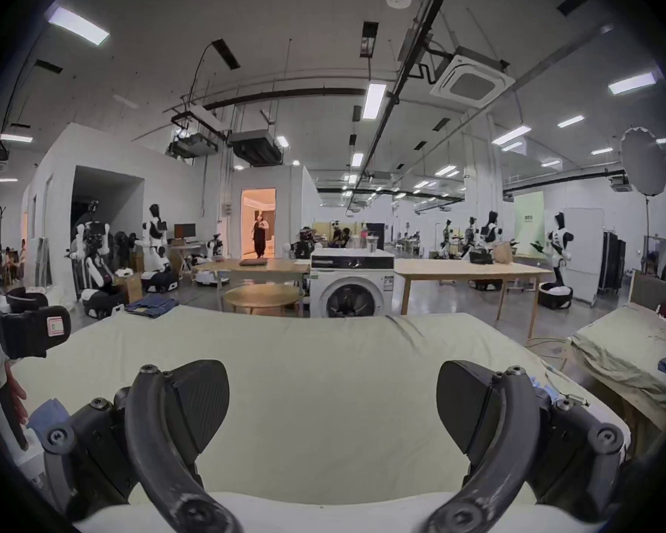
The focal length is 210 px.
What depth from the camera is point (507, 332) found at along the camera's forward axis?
5.771 feet

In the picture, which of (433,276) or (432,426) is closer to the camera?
(432,426)

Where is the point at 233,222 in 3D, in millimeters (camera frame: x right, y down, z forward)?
(-3058, -1352, 6044)

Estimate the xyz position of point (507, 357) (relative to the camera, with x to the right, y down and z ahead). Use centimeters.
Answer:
(64.5, 33.9, 57.0)

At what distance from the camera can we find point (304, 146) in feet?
26.77

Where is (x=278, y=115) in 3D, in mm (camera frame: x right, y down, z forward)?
(-1874, -5183, 6010)

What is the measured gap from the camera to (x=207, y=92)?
3.67 metres

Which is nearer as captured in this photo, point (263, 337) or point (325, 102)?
point (263, 337)

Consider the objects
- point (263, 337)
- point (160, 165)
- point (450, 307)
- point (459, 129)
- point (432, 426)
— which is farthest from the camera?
point (459, 129)

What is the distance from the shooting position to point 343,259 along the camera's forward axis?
4.628ft

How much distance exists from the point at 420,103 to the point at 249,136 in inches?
199.85

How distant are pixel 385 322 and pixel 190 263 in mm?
4252

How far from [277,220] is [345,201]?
10.623 ft

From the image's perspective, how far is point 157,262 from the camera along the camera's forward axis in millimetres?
2849

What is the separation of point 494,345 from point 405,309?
843 mm

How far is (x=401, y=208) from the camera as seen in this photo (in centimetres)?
790.7

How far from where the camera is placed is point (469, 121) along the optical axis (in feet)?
13.04

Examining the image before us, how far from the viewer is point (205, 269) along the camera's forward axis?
1.49 metres

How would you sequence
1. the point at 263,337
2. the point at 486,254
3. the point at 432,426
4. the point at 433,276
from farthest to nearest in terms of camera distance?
the point at 486,254
the point at 433,276
the point at 263,337
the point at 432,426

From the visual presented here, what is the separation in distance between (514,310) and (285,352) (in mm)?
3246

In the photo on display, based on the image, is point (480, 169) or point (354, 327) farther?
point (480, 169)

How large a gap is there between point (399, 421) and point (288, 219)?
6.18 m

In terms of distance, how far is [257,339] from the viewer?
786 millimetres
